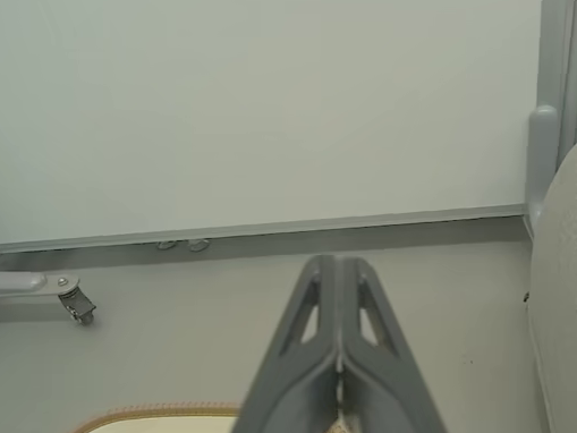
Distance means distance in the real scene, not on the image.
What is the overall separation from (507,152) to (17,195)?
2.602ft

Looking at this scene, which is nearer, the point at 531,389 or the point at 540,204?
the point at 531,389

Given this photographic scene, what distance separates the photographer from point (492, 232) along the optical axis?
90.9cm

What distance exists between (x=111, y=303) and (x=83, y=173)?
8.66 inches

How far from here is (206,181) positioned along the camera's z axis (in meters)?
0.894

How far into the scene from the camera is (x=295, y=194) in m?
0.882

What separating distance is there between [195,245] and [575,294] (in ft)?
2.464

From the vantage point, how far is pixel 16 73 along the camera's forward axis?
842 millimetres

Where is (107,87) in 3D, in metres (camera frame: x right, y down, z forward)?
(-0.264, -0.188, 0.834)

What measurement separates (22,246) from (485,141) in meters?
0.815

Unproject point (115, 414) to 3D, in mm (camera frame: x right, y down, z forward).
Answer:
(-163, 189, 532)

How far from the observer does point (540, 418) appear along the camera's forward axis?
601mm

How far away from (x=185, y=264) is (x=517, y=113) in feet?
1.979

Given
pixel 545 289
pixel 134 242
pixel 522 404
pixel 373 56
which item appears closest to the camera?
pixel 545 289

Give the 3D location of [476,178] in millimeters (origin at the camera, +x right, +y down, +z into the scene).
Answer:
(283, -56, 819)

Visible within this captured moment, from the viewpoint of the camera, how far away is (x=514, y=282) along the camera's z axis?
31.23 inches

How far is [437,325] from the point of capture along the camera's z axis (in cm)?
75.3

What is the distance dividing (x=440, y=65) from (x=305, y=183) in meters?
0.266

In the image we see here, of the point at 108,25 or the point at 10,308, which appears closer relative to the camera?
the point at 108,25

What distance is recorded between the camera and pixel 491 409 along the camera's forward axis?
2.050 ft

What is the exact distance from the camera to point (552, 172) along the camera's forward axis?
0.777m

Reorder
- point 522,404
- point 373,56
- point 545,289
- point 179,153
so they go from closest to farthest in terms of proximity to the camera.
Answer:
point 545,289
point 522,404
point 373,56
point 179,153

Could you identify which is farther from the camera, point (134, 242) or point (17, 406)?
point (134, 242)
